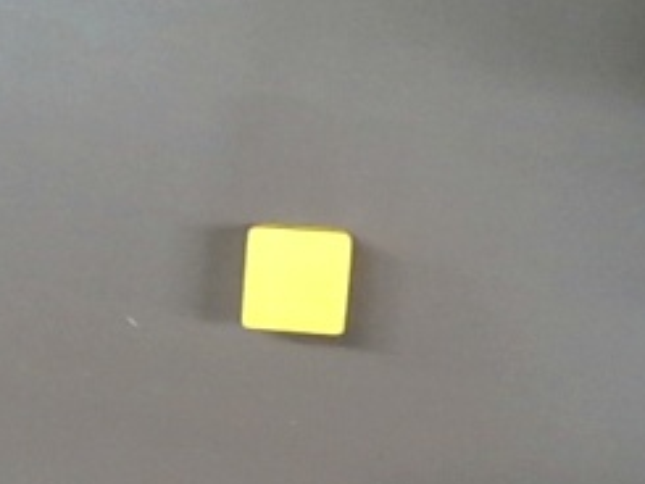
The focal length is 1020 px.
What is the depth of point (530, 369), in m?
0.53
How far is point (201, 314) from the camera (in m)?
0.55
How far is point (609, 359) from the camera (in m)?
0.53
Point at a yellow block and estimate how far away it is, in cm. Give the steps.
Location: (296, 282)
Opposite edges: (293, 333), (300, 228)
Size in the image = sqrt((300 - 293)^2 + (333 - 228)^2) = 105 px
Actual size: about 5.0 cm
Depth = focal length * actual size / size in the image = 1020 * 5.0 / 105 = 48.6 cm
